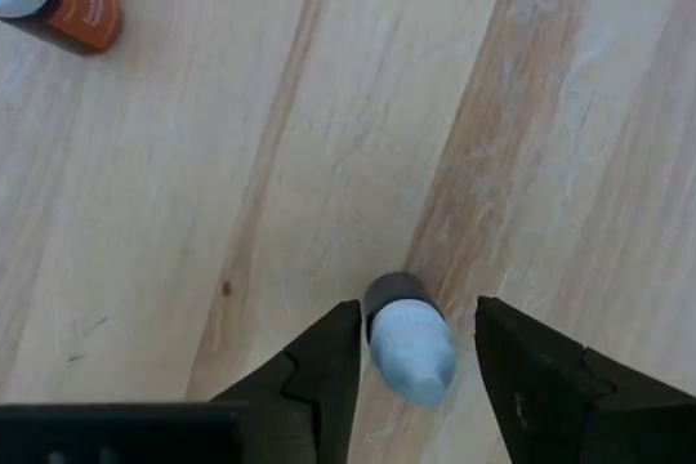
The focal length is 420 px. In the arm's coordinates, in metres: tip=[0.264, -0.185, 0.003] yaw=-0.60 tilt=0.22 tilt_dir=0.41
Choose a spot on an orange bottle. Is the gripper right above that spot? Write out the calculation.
Orange bottle: at (77, 19)
Going straight down, the gripper lands at: (414, 308)
Gap right in the image ~ -0.075 m
Gap up in the image ~ 0.070 m
Image right, in the arm's axes = (cos(yaw), sin(yaw)) = (cos(-0.60), sin(-0.60)) = (0.825, -0.565)
Image up, in the arm's axes = (-sin(yaw), cos(yaw)) = (0.565, 0.825)
Move = gap right * image right + gap up * image up = -0.075 * (0.825, -0.565) + 0.070 * (0.565, 0.825) = (-0.022, 0.100) m
New position = tip + move = (0.264, -0.185) + (-0.022, 0.100) = (0.242, -0.085) m
Length of the move = sqrt((-0.022)**2 + 0.100**2) = 0.102 m
Lined up (within 0.02 m)? 0.102 >= 0.02, so no
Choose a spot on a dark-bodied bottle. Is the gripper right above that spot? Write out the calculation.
Dark-bodied bottle: at (405, 348)
Going straight down, the gripper lands at: (414, 308)
Gap right in the image ~ -0.006 m
Gap up in the image ~ 0.000 m
Image right, in the arm's axes = (cos(yaw), sin(yaw)) = (cos(-0.60), sin(-0.60)) = (0.825, -0.565)
Image up, in the arm's axes = (-sin(yaw), cos(yaw)) = (0.565, 0.825)
Move = gap right * image right + gap up * image up = -0.006 * (0.825, -0.565) + 0.000 * (0.565, 0.825) = (-0.005, 0.003) m
New position = tip + move = (0.264, -0.185) + (-0.005, 0.003) = (0.259, -0.182) m
Length of the move = sqrt((-0.005)**2 + 0.003**2) = 0.006 m
Lined up (within 0.02 m)? 0.006 < 0.02, so yes
